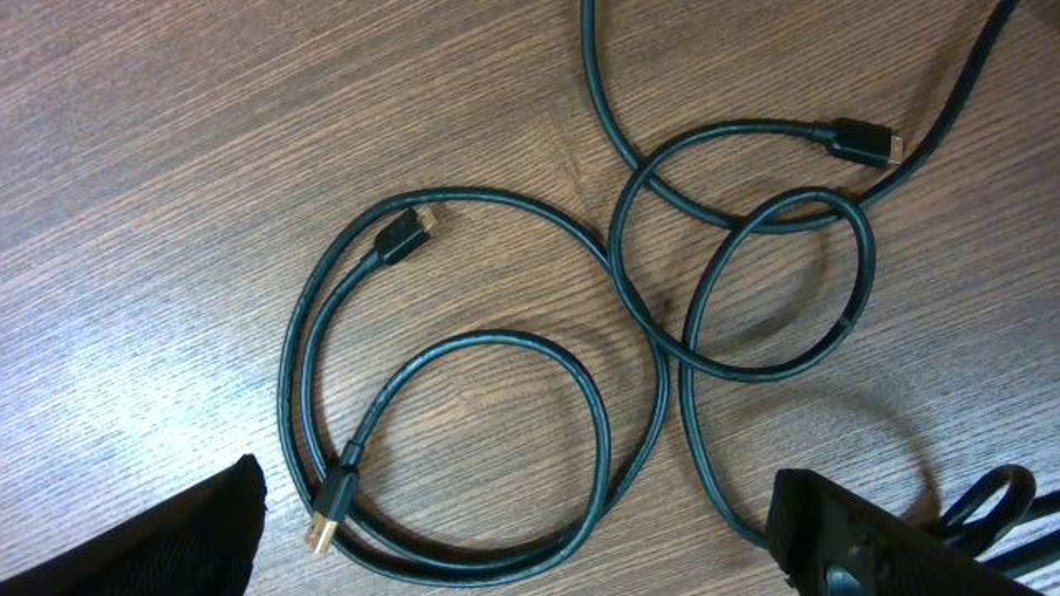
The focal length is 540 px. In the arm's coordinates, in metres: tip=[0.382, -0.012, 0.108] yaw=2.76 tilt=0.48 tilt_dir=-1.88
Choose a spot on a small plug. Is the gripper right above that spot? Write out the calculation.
Small plug: pixel (406, 232)
Where the gripper would land: (536, 399)
Gap right in the picture ≈ -0.051 m
Gap up in the picture ≈ 0.065 m
Picture right, in the arm's axes = (cos(yaw), sin(yaw)) = (cos(2.76), sin(2.76)) = (-0.928, 0.372)
Picture up, in the arm's axes = (-sin(yaw), cos(yaw)) = (-0.372, -0.928)
Move = gap right × picture right + gap up × picture up = -0.051 × (-0.928, 0.372) + 0.065 × (-0.372, -0.928) = (0.023, -0.079) m
New position = tip + move = (0.382, -0.012) + (0.023, -0.079) = (0.405, -0.091) m
Length of the move = √(0.023² + (-0.079)²) = 0.082 m
Lined up (within 0.02 m)? 0.082 ≥ 0.02, so no
